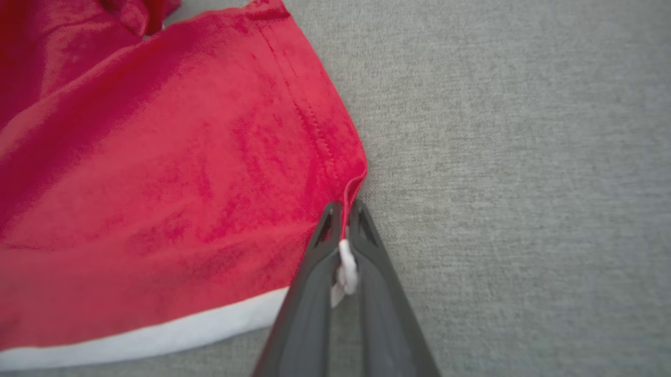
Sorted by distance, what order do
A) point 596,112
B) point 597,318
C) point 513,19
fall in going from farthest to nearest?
point 513,19 > point 596,112 > point 597,318

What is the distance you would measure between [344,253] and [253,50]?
0.361 ft

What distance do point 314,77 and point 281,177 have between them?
0.050 m

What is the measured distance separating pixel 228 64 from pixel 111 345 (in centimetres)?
12.5

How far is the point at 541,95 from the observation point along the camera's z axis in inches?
4.07

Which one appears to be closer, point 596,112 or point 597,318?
point 597,318

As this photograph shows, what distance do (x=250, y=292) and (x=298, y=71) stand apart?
9.6 cm

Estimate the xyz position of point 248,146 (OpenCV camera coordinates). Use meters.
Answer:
(-0.036, -0.017, 0.108)

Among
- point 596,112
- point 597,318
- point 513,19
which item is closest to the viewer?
point 597,318

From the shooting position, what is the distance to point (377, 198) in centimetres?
9.7

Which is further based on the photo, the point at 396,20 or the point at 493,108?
the point at 396,20

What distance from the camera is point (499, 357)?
0.249 ft

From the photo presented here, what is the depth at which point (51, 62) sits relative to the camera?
0.346ft

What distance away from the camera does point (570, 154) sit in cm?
9.3

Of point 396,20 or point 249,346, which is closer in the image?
point 249,346

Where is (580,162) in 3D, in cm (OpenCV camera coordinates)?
(9.0, -0.9, 9.1)

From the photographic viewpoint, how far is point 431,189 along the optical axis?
95 millimetres

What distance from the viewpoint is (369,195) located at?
98mm

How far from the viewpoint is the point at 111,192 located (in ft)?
0.351

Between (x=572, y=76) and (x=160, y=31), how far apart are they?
0.636ft

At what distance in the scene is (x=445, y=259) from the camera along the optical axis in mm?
87

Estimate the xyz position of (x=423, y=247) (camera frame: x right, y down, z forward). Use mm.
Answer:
(30, 21, 89)

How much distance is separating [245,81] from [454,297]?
0.123m
